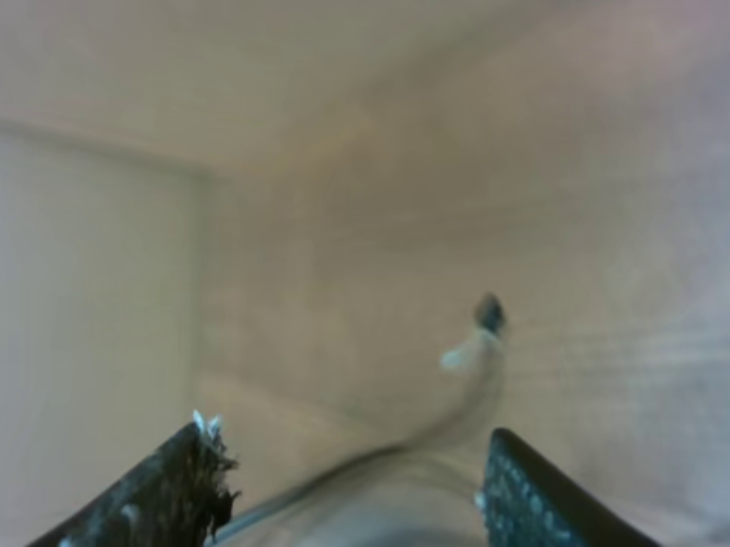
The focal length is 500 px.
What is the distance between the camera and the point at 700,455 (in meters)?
0.297

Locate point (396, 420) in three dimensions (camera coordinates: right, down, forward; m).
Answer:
(0.032, 0.150, 0.506)

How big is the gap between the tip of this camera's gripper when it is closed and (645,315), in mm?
302

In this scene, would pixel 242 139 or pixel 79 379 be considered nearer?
pixel 242 139

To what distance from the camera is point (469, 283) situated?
45.2cm

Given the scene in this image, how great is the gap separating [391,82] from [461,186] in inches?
5.39

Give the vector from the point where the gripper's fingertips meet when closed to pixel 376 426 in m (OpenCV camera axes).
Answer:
(0.013, 0.130, 0.436)

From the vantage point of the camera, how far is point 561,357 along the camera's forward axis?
37.3 cm

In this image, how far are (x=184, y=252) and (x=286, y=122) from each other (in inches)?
16.67

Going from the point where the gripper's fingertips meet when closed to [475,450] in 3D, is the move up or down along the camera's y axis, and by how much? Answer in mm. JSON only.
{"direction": "down", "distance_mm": 118}

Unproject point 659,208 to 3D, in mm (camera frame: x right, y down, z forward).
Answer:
(197, -43, 331)

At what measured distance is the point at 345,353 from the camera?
1.928 feet

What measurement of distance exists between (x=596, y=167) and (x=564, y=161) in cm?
2.8

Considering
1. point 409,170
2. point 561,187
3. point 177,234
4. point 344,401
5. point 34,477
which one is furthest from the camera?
point 177,234

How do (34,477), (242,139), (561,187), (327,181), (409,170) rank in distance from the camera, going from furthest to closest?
1. (34,477)
2. (242,139)
3. (327,181)
4. (409,170)
5. (561,187)

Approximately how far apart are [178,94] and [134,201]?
36.6 centimetres

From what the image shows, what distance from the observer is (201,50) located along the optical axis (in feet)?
1.578

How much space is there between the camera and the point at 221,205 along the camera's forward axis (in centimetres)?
95.6

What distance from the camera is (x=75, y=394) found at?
81.7cm

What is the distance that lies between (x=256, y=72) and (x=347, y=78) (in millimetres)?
96

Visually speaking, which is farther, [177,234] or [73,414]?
[177,234]

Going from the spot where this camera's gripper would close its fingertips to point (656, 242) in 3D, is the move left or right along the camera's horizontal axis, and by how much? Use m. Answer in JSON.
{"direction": "right", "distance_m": 0.196}

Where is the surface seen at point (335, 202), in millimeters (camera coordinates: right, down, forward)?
(-39, -92, 643)

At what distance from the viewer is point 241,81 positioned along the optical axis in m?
0.538

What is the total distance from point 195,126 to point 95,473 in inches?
23.91

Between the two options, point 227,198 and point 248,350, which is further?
point 227,198

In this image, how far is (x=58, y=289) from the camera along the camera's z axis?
2.646ft
